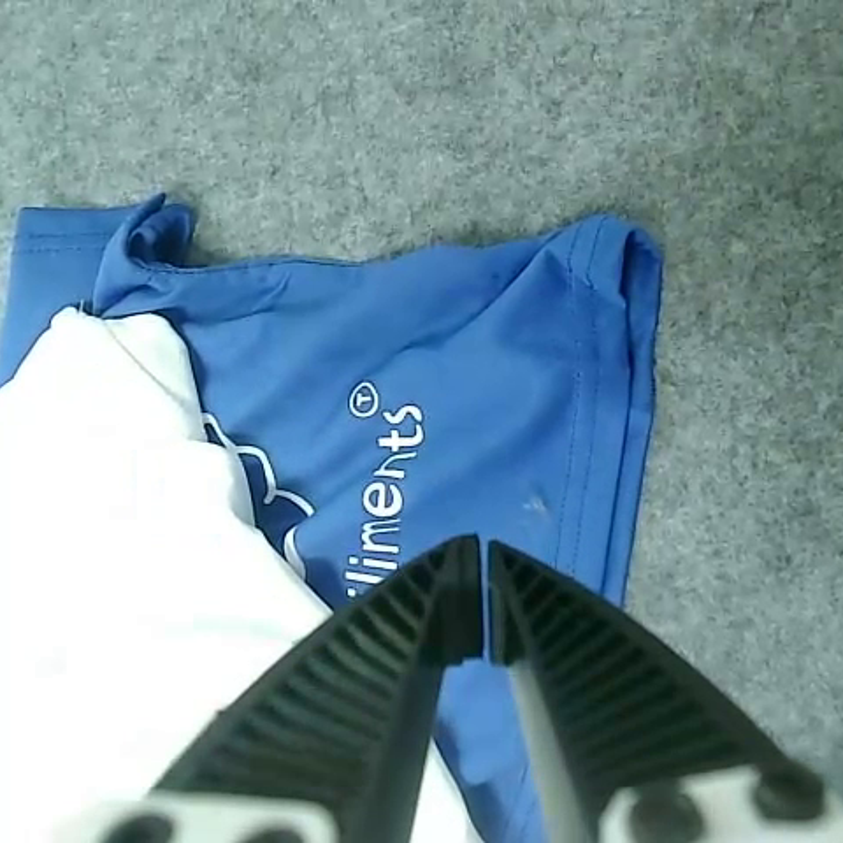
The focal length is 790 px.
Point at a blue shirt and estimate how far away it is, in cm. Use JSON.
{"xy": [480, 404], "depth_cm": 26.1}
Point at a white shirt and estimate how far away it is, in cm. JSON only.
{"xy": [92, 529], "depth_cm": 29.1}
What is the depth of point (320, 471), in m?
0.28
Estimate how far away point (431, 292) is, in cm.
26.5
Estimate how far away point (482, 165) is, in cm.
27.1
